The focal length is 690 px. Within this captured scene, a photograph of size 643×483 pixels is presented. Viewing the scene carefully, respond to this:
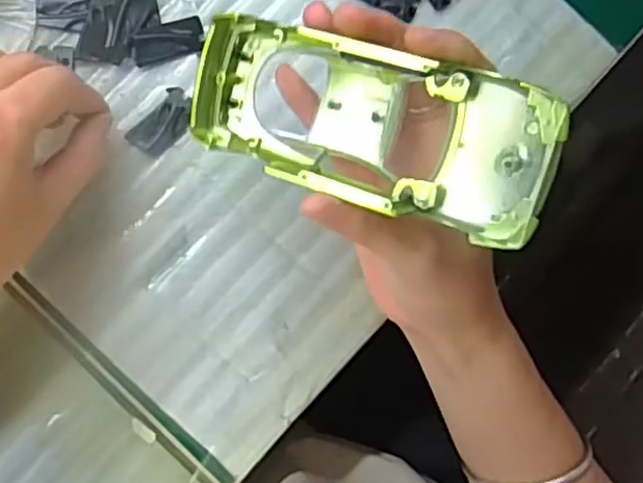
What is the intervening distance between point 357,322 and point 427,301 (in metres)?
0.060

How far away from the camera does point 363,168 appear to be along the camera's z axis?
0.864ft

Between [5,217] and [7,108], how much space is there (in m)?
0.038

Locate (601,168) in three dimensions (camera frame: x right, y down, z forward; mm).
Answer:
(452, -126, 1177)

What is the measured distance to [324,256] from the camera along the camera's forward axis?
0.321 meters

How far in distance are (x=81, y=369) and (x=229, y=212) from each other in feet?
0.317

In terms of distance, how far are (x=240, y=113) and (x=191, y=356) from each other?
0.368ft

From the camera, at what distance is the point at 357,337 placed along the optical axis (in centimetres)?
32.6

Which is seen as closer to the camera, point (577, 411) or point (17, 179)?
point (17, 179)

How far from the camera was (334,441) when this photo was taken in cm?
42.6

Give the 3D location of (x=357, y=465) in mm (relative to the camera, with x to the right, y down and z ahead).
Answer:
(19, 128, 419)

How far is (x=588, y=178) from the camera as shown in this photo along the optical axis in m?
1.188

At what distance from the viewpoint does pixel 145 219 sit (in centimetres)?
30.8

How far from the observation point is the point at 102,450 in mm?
307

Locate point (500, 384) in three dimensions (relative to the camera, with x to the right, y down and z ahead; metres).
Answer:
(0.074, 0.059, 0.309)

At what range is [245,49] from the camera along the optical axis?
26.9 centimetres

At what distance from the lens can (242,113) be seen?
274mm

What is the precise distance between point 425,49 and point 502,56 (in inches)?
5.38

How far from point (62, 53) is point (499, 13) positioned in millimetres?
213
